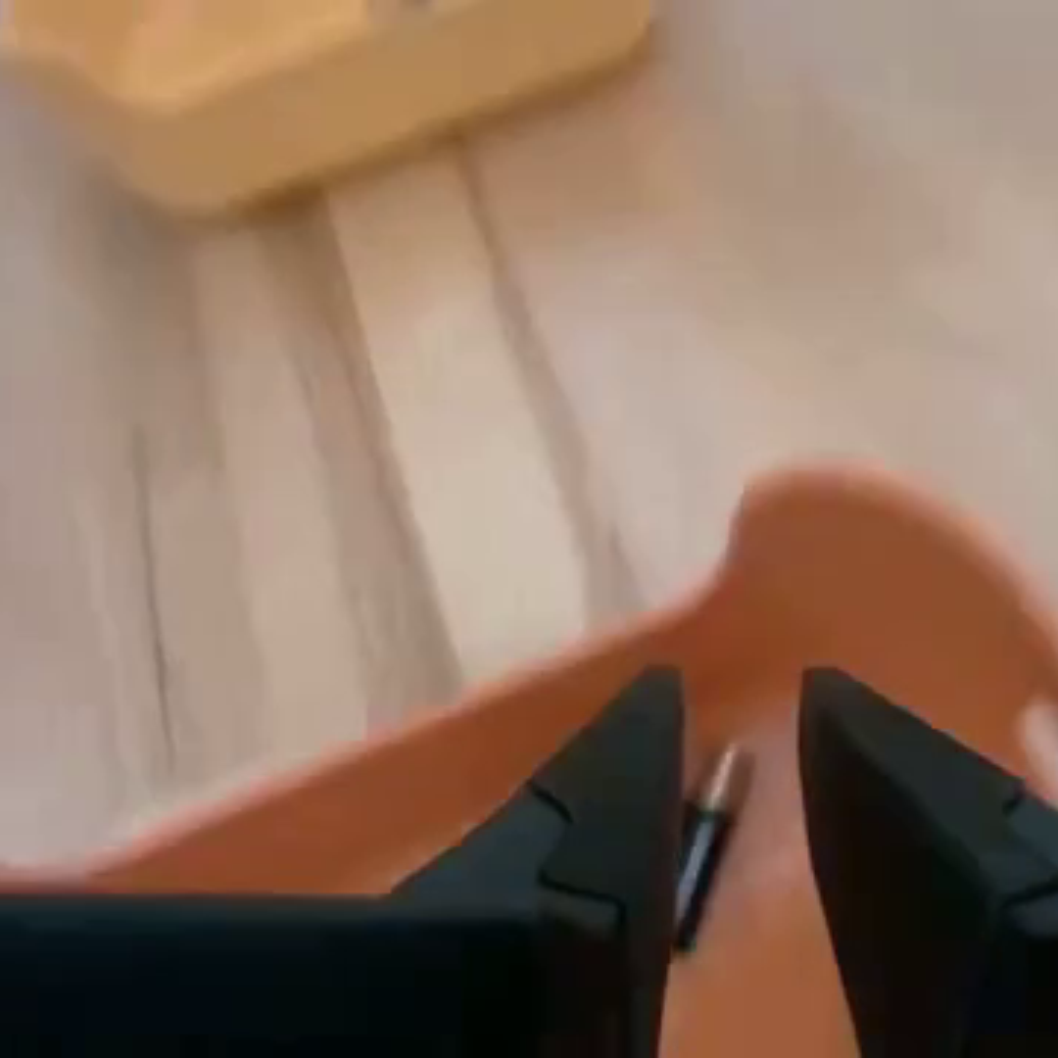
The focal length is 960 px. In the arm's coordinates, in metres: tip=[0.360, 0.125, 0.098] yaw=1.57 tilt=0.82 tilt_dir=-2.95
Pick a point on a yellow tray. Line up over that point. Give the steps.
Yellow tray: at (227, 98)
Spot straight below the gripper: (804, 824)
Error right in the picture ≈ -0.138 m
Error up in the picture ≈ 0.184 m
Picture right, in the arm's axes = (cos(yaw), sin(yaw)) = (cos(1.57), sin(1.57)) = (0.001, 1.000)
Picture up, in the arm's axes = (-sin(yaw), cos(yaw)) = (-1.000, 0.001)
Move = error right × picture right + error up × picture up = -0.138 × (0.001, 1.000) + 0.184 × (-1.000, 0.001) = (-0.184, -0.138) m
Target = tip + move = (0.360, 0.125) + (-0.184, -0.138) = (0.176, -0.013) m
Length of the move = √((-0.184)² + (-0.138)²) = 0.230 m
Lined up already (within 0.02 m)? 0.230 ≥ 0.02, so no
